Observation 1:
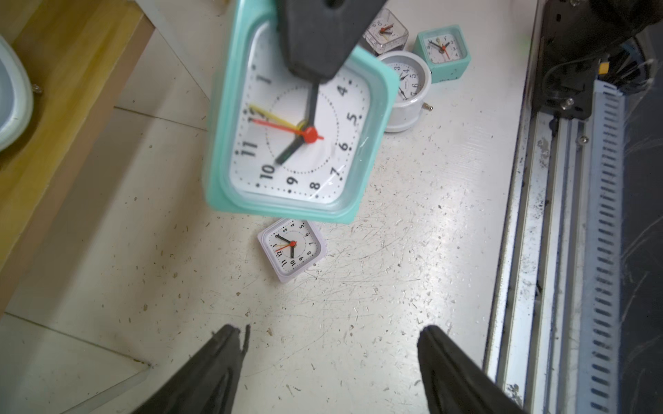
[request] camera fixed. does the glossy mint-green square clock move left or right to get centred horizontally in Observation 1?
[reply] Left
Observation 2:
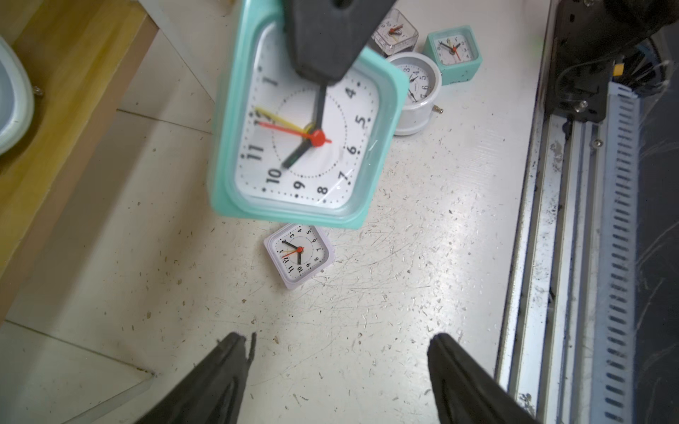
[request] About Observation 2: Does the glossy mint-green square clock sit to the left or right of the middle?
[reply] Right
